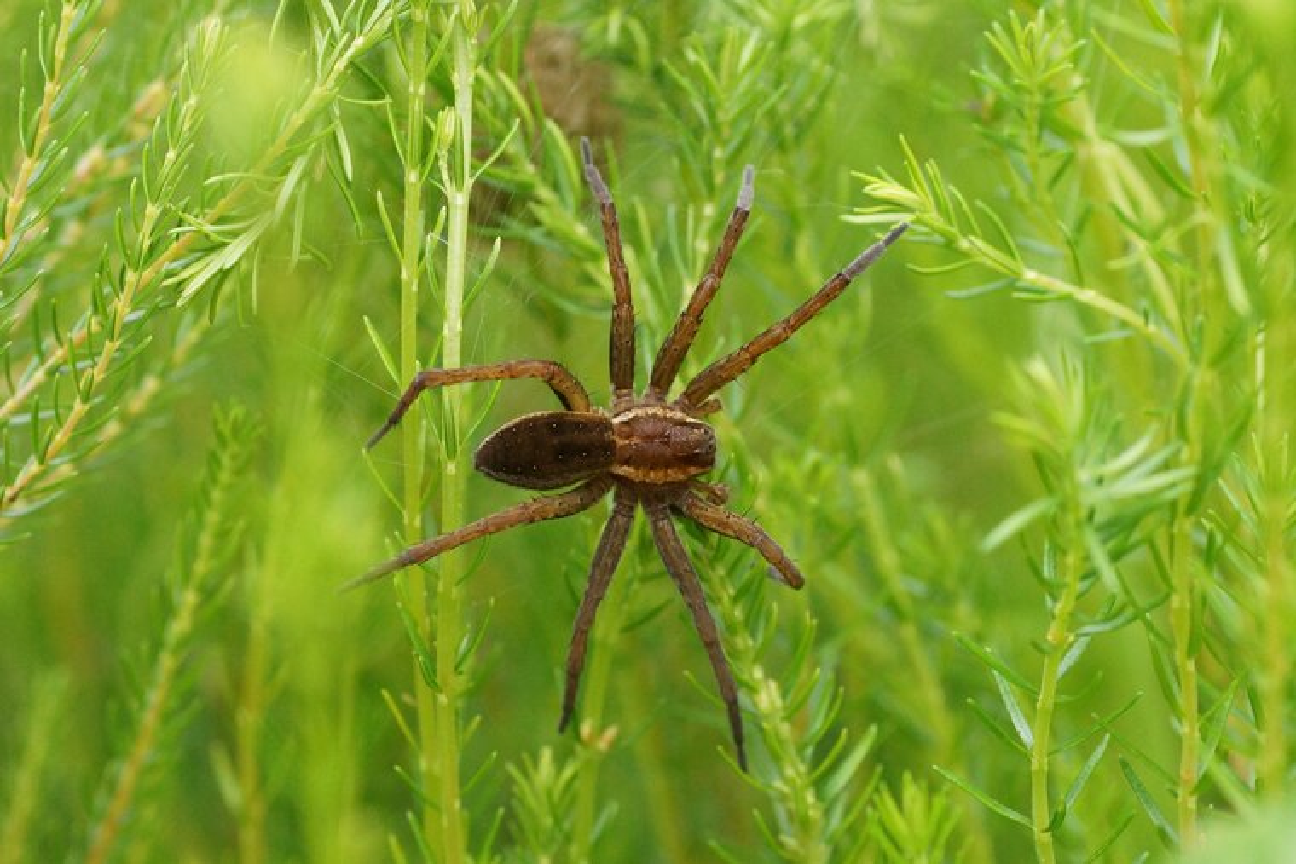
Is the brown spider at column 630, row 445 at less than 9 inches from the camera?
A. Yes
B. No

A. Yes

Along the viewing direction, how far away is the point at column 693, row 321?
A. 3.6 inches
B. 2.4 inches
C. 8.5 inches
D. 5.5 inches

D. 5.5 inches

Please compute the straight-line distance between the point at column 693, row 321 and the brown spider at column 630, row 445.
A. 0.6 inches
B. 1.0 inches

A. 0.6 inches

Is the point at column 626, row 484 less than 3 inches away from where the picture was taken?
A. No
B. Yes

A. No

